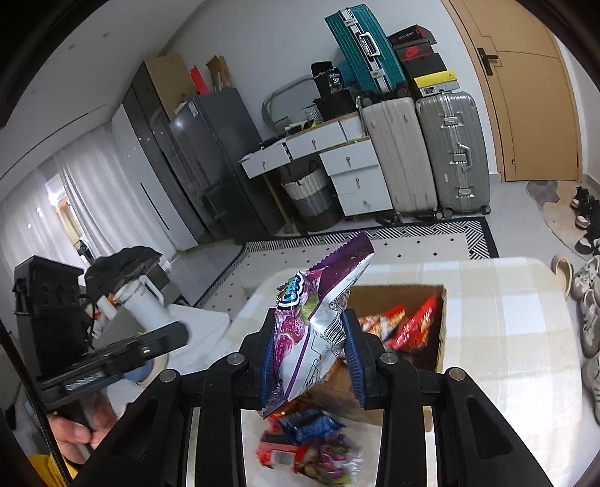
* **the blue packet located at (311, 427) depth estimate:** 0.23 metres
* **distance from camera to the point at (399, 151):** 1.18 metres
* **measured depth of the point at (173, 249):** 3.15 metres
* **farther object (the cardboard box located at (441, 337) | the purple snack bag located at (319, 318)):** the cardboard box
